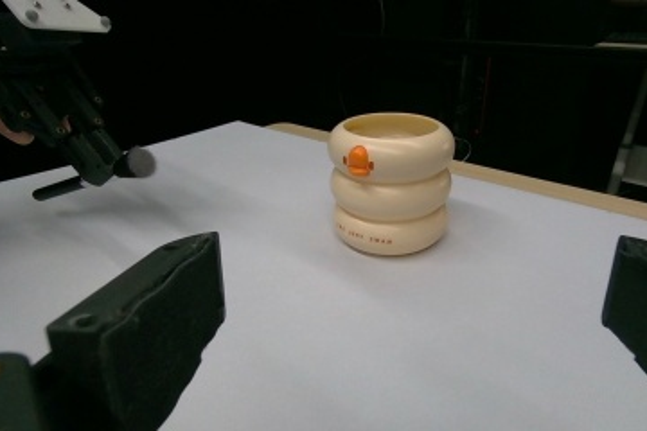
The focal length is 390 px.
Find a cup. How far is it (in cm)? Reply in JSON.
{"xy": [390, 148], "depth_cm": 27.6}
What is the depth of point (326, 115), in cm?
145.7
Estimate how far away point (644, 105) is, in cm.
141.7
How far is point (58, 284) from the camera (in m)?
0.298
